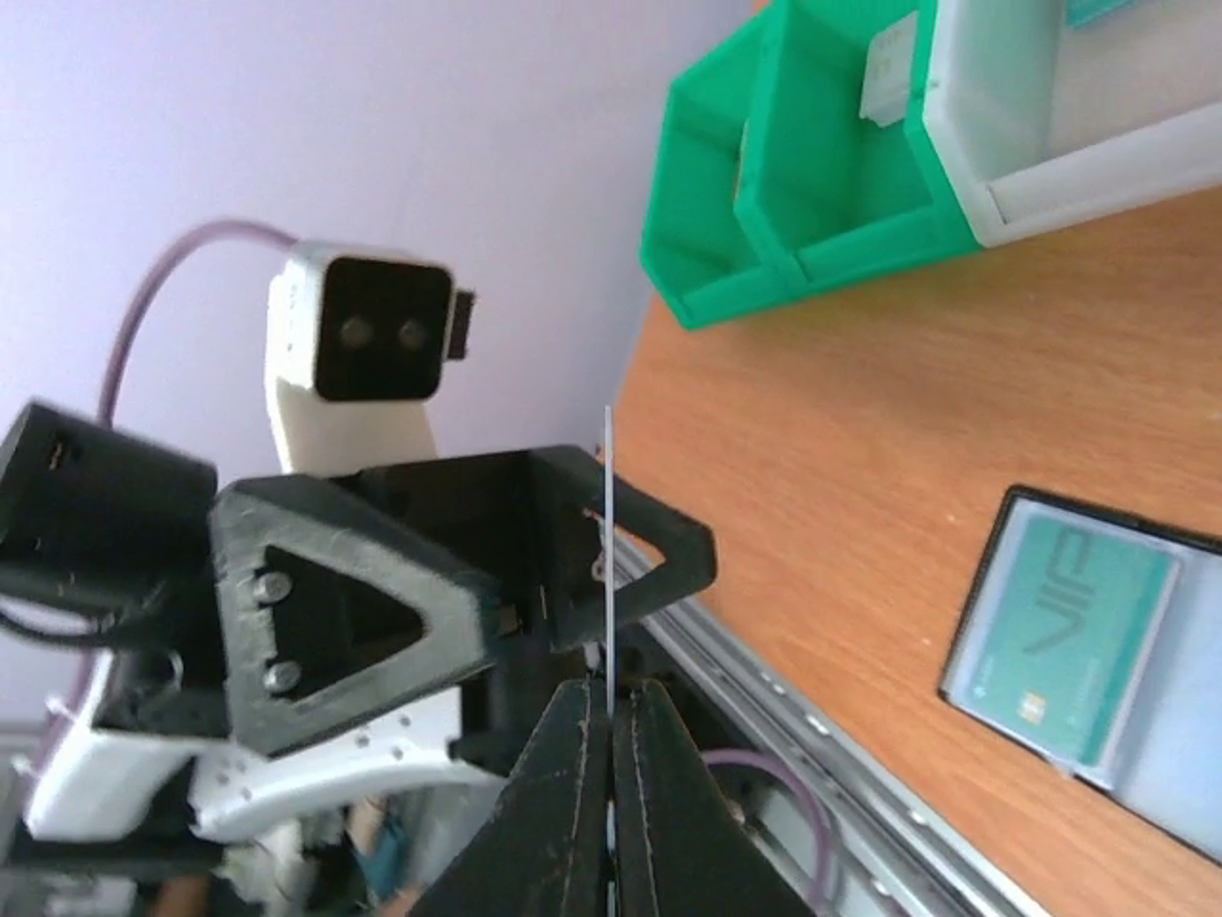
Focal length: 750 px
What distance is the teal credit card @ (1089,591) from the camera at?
29.1 cm
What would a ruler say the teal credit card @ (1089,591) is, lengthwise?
8.9 cm
